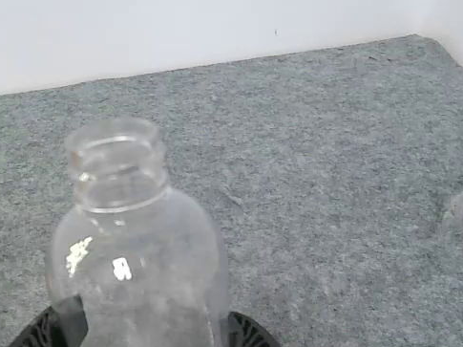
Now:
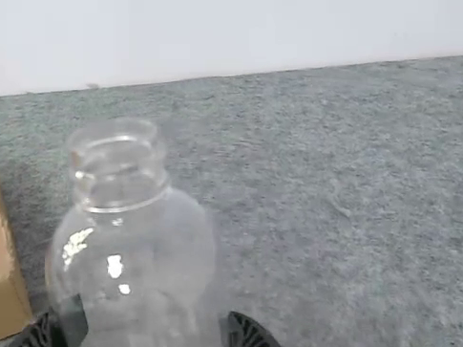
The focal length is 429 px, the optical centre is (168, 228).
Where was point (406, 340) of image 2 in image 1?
[295, 313]
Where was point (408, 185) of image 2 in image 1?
[291, 170]
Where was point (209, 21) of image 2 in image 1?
[95, 24]
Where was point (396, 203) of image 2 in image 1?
[282, 187]
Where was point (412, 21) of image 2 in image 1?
[287, 17]
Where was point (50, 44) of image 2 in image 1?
out of view
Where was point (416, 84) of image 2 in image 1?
[295, 76]
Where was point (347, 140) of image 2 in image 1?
[236, 133]
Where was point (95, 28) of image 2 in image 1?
out of view
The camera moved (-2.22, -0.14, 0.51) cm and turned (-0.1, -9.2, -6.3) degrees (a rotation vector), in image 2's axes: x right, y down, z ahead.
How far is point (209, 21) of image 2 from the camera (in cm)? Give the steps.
Same point in image 1: (95, 24)
Lens distortion: small
With the camera's turn undone = (95, 24) rotated by (0.1, 9.2, 6.3) degrees = (187, 22)
Parallax in x = 187 - 209 = -22 px
Pixels from centre = 187 - 168 = 19 px
Depth = (focal length * move right - pixels from centre * move ahead) / parallax = (429 * (-2.22) - 19 * 0.51) / (-22) = (-952.38 - 9.69) / (-22) = -962.07 / (-22) = 43.7 cm
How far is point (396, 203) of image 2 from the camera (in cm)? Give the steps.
Same point in image 1: (282, 187)
Lens distortion: small
With the camera's turn undone = (282, 187) rotated by (0.1, 9.2, 6.3) degrees = (364, 201)
Parallax in x = 364 - 396 = -32 px
Pixels from centre = 364 - 168 = 196 px
Depth = (focal length * move right - pixels from centre * move ahead) / parallax = (429 * (-2.22) - 196 * 0.51) / (-32) = (-952.38 - 99.96) / (-32) = -1052.34 / (-32) = 32.9 cm
